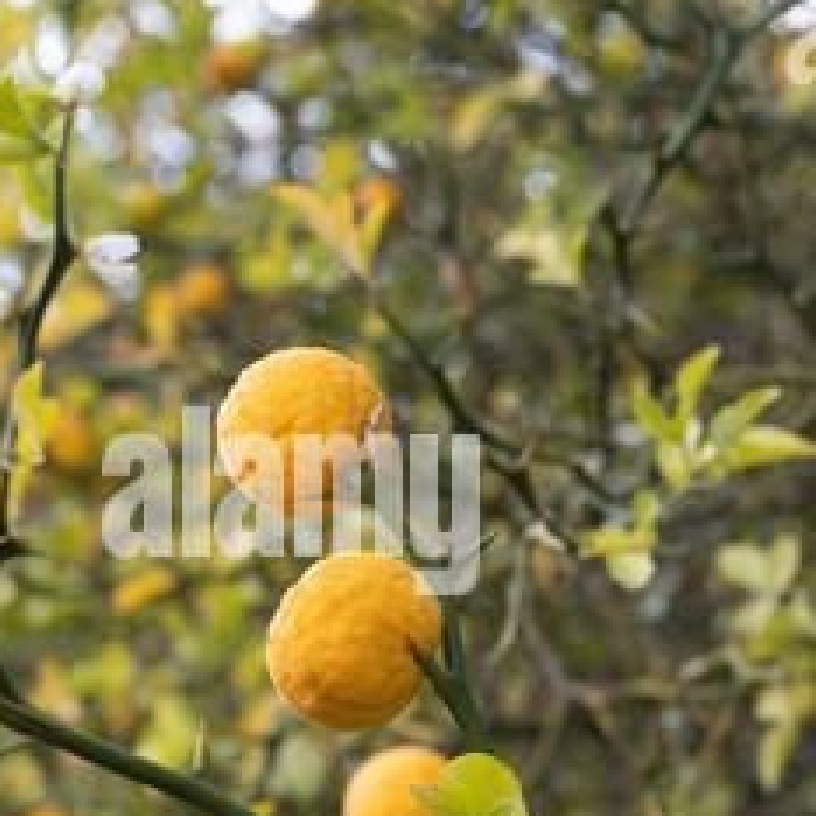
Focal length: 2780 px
> Test: the ripe orange fruit at [351, 639] width greater than 100 millimetres? (Y/N)
N.
